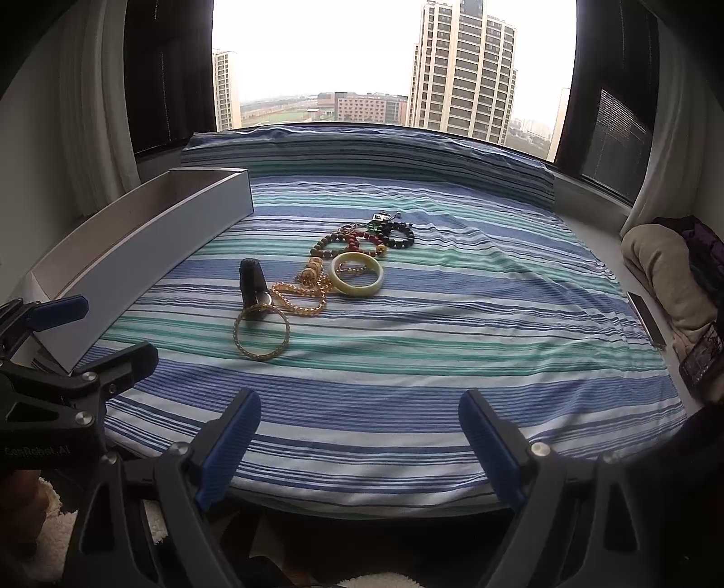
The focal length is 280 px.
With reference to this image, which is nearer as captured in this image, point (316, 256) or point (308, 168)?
point (316, 256)

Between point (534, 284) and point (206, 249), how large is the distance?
0.58m

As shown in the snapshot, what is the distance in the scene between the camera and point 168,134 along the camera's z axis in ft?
2.35

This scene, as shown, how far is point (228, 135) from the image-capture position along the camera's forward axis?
0.68 metres

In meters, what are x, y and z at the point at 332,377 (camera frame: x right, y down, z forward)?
(-0.026, 0.068, 0.281)

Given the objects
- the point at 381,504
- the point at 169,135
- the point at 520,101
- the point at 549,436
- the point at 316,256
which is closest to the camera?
the point at 381,504

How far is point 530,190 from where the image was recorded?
675 mm

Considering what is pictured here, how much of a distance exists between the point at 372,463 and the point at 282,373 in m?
0.13

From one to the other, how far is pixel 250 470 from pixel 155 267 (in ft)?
1.16

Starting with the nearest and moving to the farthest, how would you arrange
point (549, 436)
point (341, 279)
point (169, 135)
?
1. point (549, 436)
2. point (341, 279)
3. point (169, 135)

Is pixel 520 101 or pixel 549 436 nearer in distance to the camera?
pixel 549 436

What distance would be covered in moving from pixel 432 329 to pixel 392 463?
17.2cm

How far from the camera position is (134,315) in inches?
12.68

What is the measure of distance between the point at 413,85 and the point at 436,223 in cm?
56.0

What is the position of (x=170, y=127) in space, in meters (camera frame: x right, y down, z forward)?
(-0.712, -0.699, 0.697)

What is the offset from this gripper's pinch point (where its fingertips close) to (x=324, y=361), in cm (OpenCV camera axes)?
(-3.7, 1.7, 16.5)

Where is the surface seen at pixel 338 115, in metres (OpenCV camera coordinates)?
(-0.063, -0.642, 0.743)

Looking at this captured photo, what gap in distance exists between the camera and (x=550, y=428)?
23.1 cm

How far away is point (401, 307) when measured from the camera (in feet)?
1.17

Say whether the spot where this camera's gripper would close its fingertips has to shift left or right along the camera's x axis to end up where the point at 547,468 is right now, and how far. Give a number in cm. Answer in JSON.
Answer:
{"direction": "right", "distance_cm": 5.5}

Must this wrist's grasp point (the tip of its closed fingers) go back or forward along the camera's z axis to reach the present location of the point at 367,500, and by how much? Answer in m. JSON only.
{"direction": "forward", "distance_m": 0.066}

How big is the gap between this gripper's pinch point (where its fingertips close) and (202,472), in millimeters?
82

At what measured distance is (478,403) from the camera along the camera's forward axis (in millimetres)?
98

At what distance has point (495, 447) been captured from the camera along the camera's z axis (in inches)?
3.07

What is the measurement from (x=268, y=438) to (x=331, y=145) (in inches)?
28.37

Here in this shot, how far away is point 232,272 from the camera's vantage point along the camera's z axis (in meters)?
0.40

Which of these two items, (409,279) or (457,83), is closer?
(409,279)
